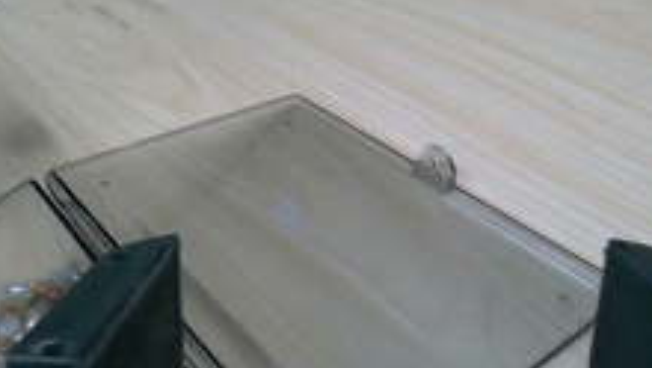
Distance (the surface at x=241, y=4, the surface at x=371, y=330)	0.259 m
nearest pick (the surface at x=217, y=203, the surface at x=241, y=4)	the surface at x=217, y=203
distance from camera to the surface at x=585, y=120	0.272 m
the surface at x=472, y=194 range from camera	0.256 m
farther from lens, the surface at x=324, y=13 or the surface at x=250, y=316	the surface at x=324, y=13
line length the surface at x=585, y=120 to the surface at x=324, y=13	0.170 m
